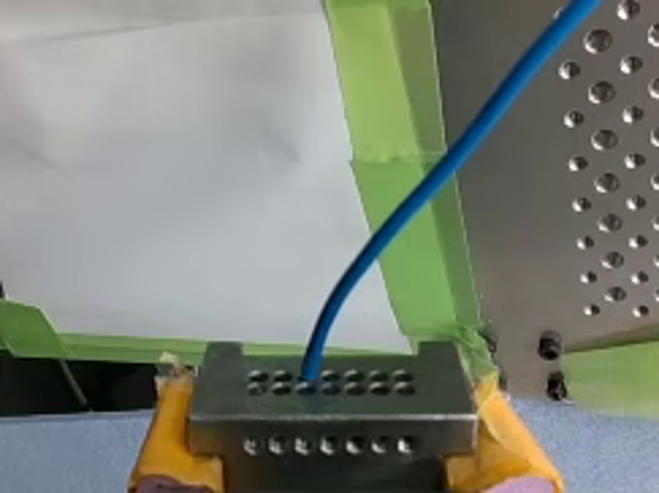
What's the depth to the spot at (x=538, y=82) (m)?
Around 0.301 metres.
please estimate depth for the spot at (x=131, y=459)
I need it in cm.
Around 48.8 centimetres.
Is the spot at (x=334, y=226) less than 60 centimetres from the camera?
Yes.
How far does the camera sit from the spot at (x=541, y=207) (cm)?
Around 33.7 centimetres.
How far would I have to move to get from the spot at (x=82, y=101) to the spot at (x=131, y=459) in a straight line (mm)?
Around 222 millimetres.
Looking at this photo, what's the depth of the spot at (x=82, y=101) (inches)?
Around 15.2 inches.
